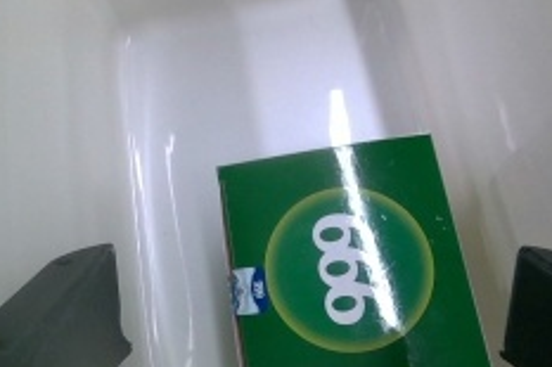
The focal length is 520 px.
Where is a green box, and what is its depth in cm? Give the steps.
Position in the image: (361, 335)
Opposite edges: (232, 296), (461, 258)
Span in pixels = √((461 − 232)² + (296 − 258)²) = 232 px
True span ≈ 7.3 cm
Depth = focal length × true span / span in pixels = 520 × 7.3 / 232 = 16.4 cm
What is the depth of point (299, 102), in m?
0.26
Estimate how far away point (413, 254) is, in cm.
16.2
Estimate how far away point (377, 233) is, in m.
0.17
